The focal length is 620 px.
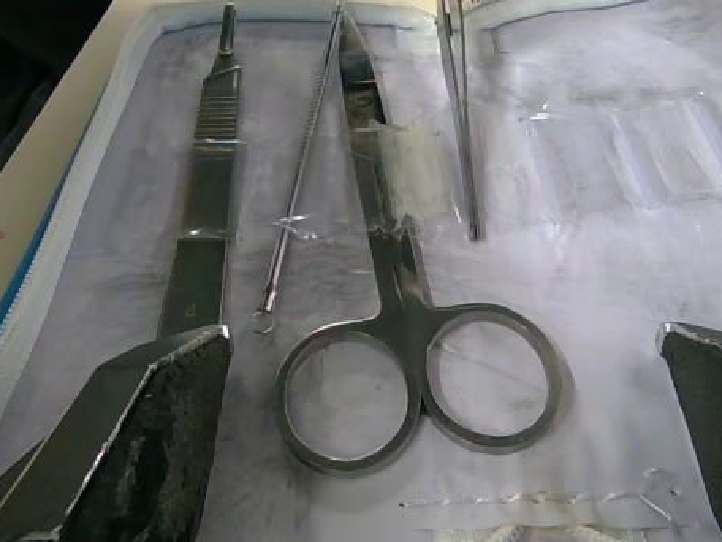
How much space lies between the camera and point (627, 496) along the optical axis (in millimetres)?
81

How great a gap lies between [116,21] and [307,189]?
10.2 centimetres

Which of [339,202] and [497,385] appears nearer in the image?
[497,385]

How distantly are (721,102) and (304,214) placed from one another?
0.097 meters

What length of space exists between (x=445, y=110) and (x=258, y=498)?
3.75 inches

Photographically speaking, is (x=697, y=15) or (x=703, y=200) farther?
(x=697, y=15)

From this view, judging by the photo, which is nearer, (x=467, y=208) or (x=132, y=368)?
(x=132, y=368)

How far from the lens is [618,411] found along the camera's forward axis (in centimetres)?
8.9

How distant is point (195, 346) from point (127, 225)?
42 mm

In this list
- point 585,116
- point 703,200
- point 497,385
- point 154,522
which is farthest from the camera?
point 585,116

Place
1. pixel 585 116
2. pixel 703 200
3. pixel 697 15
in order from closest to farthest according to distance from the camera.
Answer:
pixel 703 200, pixel 585 116, pixel 697 15

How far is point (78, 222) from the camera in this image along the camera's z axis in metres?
0.121

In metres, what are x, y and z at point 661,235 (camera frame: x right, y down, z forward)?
(0.055, -0.007, 0.113)

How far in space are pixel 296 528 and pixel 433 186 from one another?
0.072m

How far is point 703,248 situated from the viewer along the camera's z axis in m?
0.111

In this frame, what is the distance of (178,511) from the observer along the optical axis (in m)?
0.073

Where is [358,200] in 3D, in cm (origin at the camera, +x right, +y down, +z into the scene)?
(0.0, -1.4, 12.4)

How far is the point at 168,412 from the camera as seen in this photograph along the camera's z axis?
0.073m

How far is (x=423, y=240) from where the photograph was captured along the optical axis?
0.381ft

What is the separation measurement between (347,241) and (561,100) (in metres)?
0.064

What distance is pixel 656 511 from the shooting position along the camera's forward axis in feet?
0.261

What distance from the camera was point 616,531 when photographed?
7.8 centimetres

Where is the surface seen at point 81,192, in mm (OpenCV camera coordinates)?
(-55, -15, 127)
